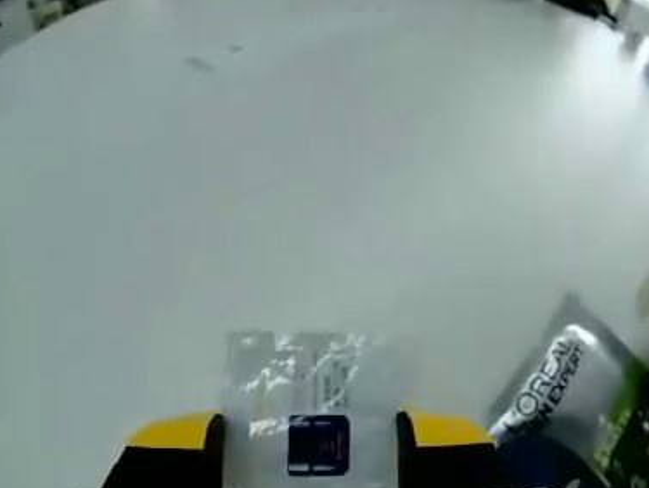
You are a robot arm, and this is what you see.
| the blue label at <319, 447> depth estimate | 116 millimetres |
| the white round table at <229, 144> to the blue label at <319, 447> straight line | 200 millimetres |
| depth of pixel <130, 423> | 134 millimetres |
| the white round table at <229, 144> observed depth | 242 millimetres |
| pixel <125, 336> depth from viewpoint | 159 millimetres |
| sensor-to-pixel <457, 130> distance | 262 millimetres |
